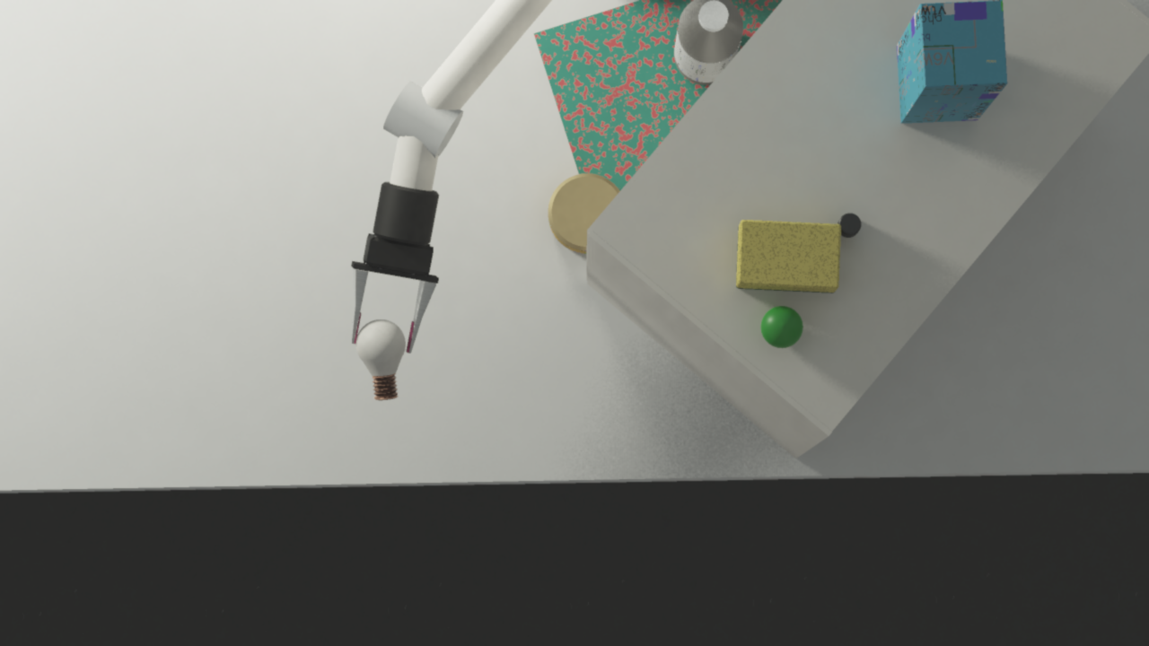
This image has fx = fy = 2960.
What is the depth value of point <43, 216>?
I'd say 324 cm.

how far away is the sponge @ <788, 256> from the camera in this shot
About 276 cm.

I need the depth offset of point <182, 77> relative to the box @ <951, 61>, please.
Looks like 64 cm.

